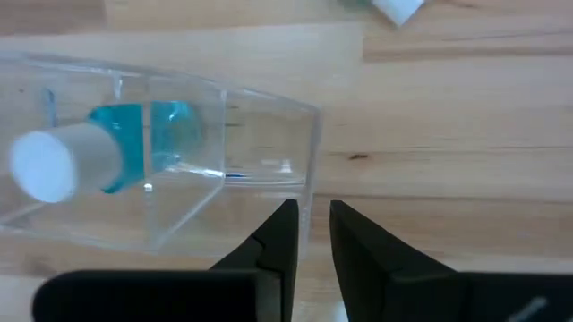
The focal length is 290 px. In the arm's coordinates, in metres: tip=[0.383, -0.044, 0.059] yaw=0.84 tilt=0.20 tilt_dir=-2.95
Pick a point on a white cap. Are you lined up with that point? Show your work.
White cap: at (66, 161)
Going straight down, the gripper lands at: (322, 166)
Gap right in the picture ≈ -0.072 m
Gap up in the picture ≈ 0.023 m
Picture right, in the arm's axes = (cos(yaw), sin(yaw)) = (cos(0.84), sin(0.84)) = (0.667, 0.745)
Picture up, in the arm's axes = (-sin(yaw), cos(yaw)) = (-0.745, 0.667)
Move = gap right × picture right + gap up × picture up = -0.072 × (0.667, 0.745) + 0.023 × (-0.745, 0.667) = (-0.065, -0.038) m
Goal = tip + move = (0.383, -0.044) + (-0.065, -0.038) = (0.318, -0.082) m
Length of the move = √((-0.065)² + (-0.038)²) = 0.075 m
Lined up (within 0.02 m)? 0.075 ≥ 0.02, so no
